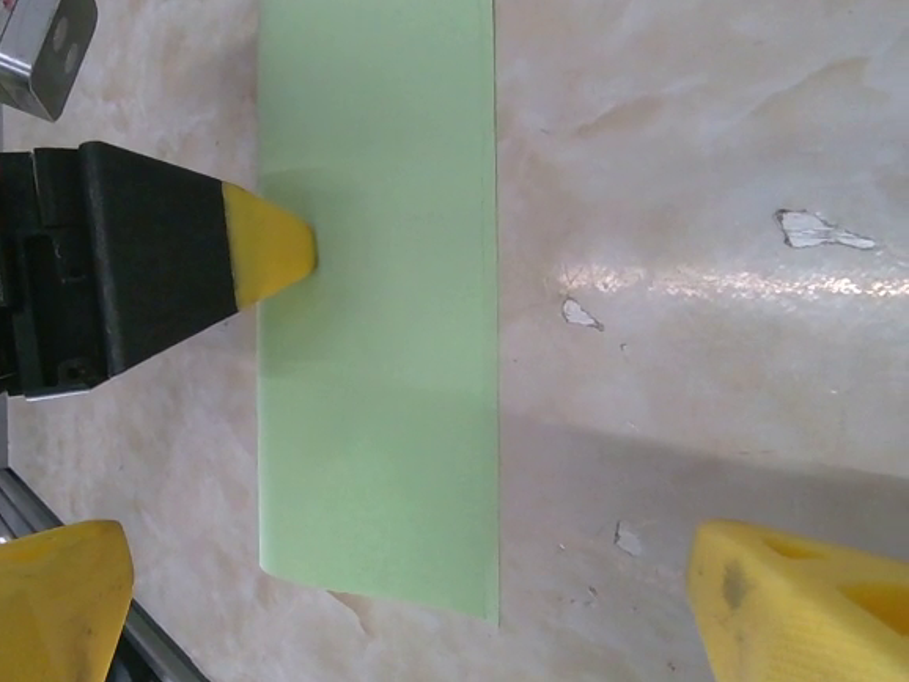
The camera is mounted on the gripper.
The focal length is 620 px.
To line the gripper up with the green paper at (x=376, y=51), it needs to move 1.0cm to the left.
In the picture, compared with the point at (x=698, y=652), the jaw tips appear higher.
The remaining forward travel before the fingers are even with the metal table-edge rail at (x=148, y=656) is 16.6cm.
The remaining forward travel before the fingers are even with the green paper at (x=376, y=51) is 15.1cm.
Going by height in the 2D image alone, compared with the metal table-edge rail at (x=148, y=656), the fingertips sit higher.
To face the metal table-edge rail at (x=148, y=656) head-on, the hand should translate 14.9cm to the left and 25.9cm down.
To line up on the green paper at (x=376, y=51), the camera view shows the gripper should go up.
